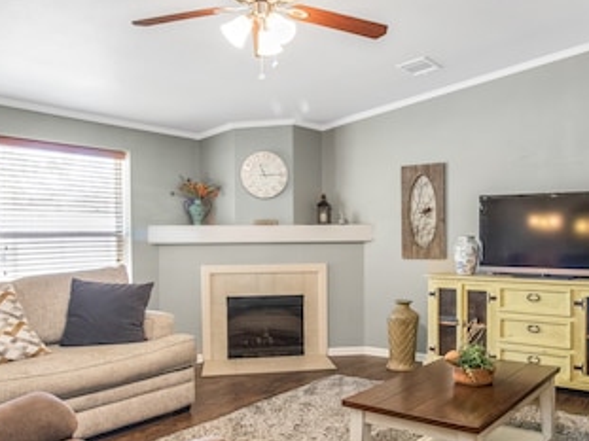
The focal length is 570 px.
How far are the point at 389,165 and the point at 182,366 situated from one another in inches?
111

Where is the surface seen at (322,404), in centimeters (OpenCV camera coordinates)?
(20, 127, 379)

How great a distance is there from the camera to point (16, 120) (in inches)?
184

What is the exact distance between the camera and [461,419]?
2107 mm

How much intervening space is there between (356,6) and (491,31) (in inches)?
43.7

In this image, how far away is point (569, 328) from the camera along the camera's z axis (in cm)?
391

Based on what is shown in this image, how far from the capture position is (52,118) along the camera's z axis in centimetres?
491

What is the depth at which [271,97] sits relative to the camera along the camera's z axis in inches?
195

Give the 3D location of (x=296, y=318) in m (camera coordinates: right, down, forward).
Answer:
(0.03, 0.96, 5.41)

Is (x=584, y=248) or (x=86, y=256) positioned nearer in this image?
(x=584, y=248)

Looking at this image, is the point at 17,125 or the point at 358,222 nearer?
the point at 17,125

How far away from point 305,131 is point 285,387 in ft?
8.60

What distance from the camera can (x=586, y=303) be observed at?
3867mm

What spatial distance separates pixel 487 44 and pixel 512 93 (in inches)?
30.5

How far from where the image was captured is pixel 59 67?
3981 mm

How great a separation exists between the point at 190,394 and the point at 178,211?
7.99 ft

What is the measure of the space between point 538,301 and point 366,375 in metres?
1.52

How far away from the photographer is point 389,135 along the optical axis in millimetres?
5482

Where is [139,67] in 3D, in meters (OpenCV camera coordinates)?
(-1.04, -1.03, 4.09)

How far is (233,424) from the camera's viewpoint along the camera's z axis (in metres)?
3.44

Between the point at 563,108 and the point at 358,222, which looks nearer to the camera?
the point at 563,108
